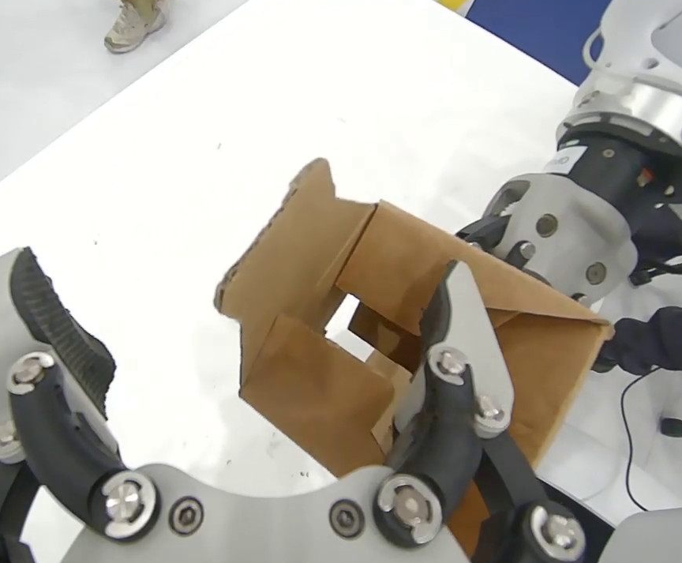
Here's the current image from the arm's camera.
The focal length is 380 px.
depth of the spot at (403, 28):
54.7 centimetres
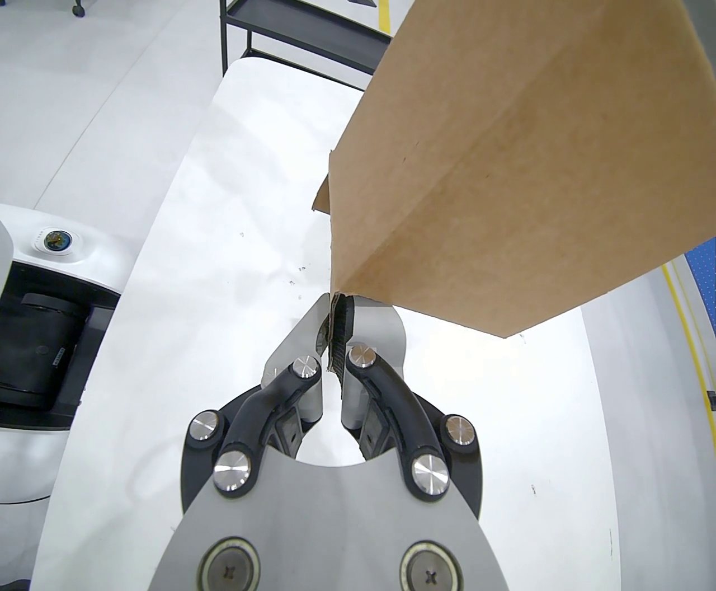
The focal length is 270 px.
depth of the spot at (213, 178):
31.6 centimetres
